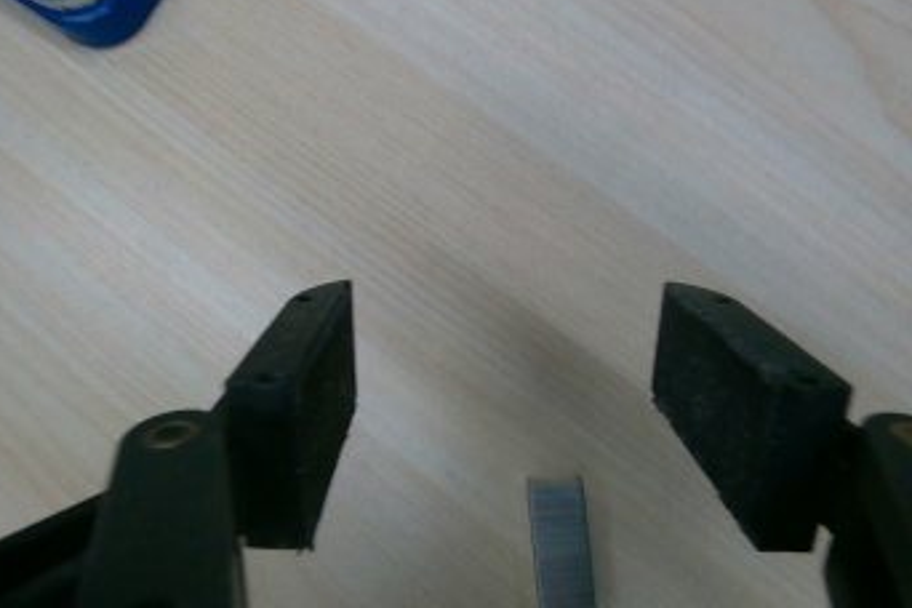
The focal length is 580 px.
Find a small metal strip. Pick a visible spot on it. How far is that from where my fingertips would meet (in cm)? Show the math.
Where the fingertips would meet: pixel (501, 321), depth ≈ 11.2 cm
Small metal strip: pixel (556, 497), depth ≈ 13.3 cm
Forward = object depth - fingertip depth = 13.3 - 11.2 = 2.1 cm
Right of the fingertips ≈ 1.4 cm
Down from the fingertips ≈ 4.2 cm
Distance = √(forward² + right² + down²) = √(2.1² + 1.4² + 4.2²) = 4.9 cm
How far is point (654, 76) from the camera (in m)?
0.140
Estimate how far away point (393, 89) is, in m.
0.146
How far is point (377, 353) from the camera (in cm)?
14.4
